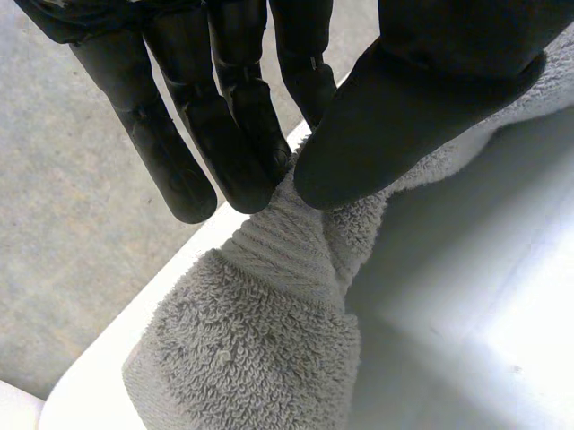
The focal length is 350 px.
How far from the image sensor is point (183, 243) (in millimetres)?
659

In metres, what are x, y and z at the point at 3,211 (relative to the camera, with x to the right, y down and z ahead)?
(-0.433, -0.009, 0.531)

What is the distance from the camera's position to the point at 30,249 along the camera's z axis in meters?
0.553

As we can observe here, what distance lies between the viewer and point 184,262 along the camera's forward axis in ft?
1.970

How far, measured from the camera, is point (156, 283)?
24.27 inches

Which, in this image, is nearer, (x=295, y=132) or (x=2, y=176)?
(x=2, y=176)

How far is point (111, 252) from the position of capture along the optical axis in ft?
1.995

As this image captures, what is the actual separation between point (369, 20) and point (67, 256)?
763 millimetres

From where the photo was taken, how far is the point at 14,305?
21.86 inches

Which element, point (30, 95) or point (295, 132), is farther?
point (295, 132)

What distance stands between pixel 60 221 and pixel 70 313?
160mm

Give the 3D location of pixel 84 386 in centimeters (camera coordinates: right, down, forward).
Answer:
(-29.7, 24.7, 51.0)

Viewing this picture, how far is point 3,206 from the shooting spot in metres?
0.530

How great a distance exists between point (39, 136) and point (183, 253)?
28.7cm

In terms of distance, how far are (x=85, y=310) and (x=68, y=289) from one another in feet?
0.152

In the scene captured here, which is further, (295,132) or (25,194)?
(295,132)

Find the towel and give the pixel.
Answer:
(270,340)

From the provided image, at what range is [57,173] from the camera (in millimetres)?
554
